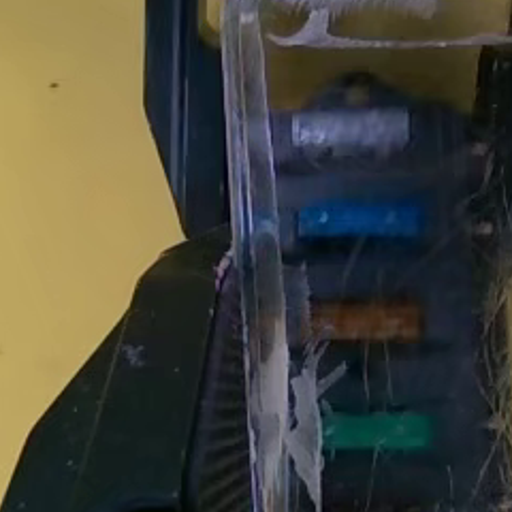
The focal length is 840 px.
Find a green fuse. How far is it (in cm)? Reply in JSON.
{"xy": [342, 429], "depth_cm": 9.8}
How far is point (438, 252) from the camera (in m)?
0.097
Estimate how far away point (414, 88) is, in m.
0.097
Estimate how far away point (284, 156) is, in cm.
9.7
